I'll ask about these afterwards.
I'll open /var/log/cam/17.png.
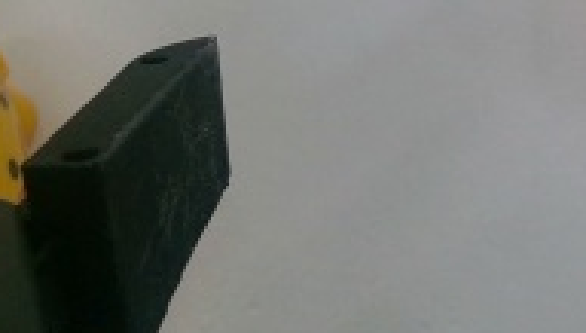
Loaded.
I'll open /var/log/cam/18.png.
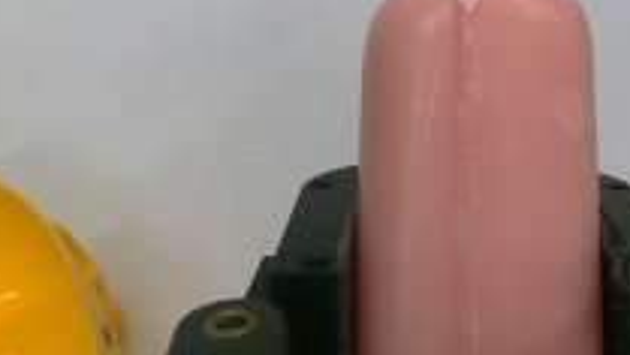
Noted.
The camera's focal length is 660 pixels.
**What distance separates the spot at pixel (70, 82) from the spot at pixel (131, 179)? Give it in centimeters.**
4.8 cm

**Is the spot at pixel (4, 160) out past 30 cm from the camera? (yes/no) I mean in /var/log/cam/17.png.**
No

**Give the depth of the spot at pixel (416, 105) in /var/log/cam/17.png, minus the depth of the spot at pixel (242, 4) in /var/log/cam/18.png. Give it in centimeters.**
-4.7 cm

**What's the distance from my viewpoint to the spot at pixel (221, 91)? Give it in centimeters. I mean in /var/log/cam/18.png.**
26.1 cm

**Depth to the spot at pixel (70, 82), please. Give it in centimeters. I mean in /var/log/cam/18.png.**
26.7 cm

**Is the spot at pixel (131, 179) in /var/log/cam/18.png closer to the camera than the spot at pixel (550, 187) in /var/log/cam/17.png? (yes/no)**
No

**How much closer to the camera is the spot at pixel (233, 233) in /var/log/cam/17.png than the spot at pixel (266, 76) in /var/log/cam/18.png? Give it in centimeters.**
3.8 cm

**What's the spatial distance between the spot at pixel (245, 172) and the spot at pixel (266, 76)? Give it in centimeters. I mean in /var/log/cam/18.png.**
4.1 cm

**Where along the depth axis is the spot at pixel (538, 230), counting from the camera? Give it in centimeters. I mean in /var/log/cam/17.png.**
21.3 cm

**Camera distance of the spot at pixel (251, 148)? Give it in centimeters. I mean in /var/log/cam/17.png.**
23.2 cm

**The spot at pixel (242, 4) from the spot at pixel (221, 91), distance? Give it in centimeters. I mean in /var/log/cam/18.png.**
4.0 cm

